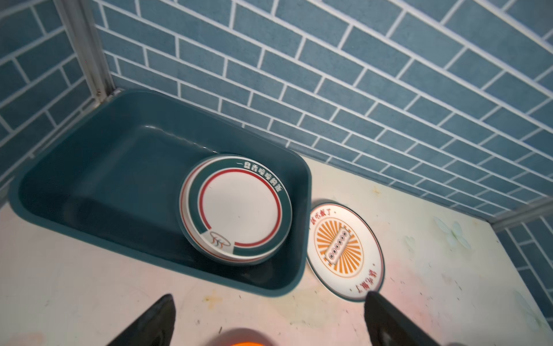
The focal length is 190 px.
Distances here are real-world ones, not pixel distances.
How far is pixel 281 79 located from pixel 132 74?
31.8 cm

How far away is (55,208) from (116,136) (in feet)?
0.439

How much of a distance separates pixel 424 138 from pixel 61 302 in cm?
69.4

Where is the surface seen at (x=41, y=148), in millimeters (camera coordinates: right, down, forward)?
(-408, -70, 347)

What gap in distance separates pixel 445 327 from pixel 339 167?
1.267 ft

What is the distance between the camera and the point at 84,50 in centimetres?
37.4

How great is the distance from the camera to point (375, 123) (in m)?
0.442

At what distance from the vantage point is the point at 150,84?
42.9cm

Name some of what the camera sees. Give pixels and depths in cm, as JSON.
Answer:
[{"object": "dark teal plastic bin", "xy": [104, 179], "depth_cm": 30.7}, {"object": "teal-and-red-rimmed plate", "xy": [239, 210], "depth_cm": 33.1}]

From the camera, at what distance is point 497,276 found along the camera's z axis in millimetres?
515

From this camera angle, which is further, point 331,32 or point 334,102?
point 334,102

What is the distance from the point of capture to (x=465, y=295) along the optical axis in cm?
44.1

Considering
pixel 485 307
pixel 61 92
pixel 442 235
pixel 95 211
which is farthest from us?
pixel 442 235

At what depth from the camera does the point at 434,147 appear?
47.3 centimetres

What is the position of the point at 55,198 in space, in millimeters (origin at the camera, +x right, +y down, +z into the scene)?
(-282, 10, 256)

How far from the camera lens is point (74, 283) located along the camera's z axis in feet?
0.778

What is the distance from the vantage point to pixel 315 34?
12.92 inches

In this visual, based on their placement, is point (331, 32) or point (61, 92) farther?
point (61, 92)
